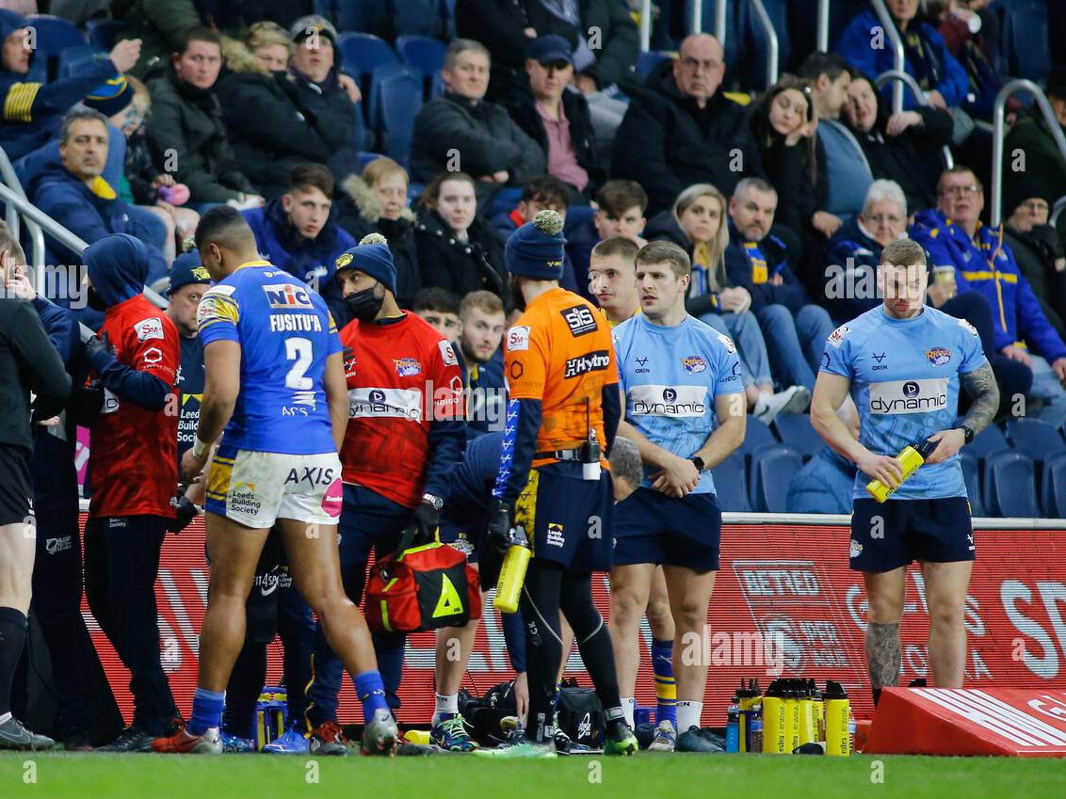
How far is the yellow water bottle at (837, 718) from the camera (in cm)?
914.1
